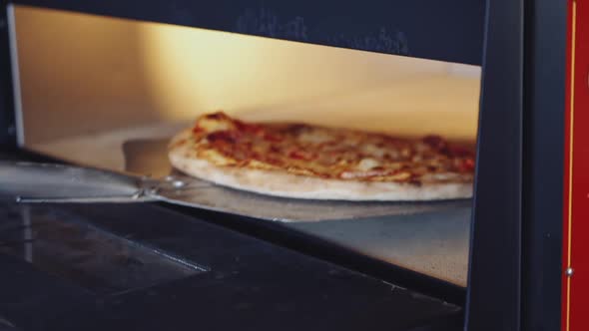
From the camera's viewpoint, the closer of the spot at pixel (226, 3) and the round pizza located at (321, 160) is the spot at pixel (226, 3).
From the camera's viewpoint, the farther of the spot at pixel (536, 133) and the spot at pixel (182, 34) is the spot at pixel (182, 34).
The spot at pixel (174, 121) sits 1.56 meters from the camera.
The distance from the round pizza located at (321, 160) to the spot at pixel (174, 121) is 0.27 meters.
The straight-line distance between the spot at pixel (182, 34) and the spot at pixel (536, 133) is 0.66 meters.
